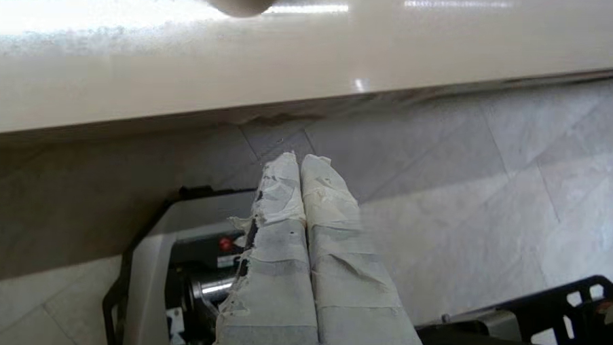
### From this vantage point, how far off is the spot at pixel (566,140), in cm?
It's 200.1 cm away.

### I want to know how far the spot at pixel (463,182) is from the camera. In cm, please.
That's 173.3 cm.

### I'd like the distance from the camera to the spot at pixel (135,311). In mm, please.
Close to 957 mm.

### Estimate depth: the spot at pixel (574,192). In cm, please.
Maybe 204.3 cm.

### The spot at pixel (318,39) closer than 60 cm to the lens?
Yep.

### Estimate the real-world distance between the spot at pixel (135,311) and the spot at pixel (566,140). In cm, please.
Roughly 187.0 cm.

